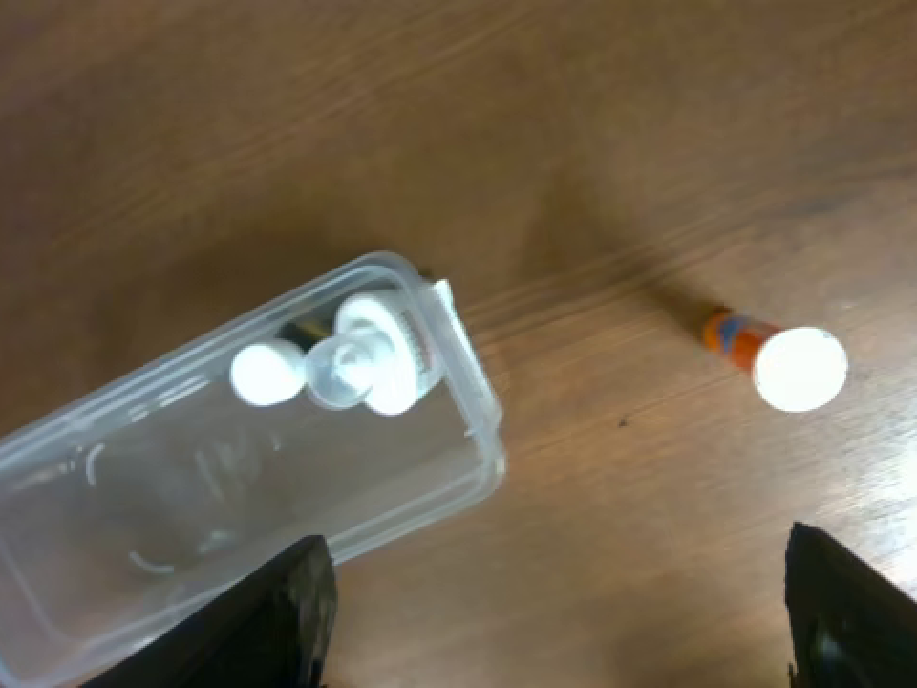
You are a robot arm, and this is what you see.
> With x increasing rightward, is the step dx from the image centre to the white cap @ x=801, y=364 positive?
yes
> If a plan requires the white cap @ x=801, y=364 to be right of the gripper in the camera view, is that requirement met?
yes
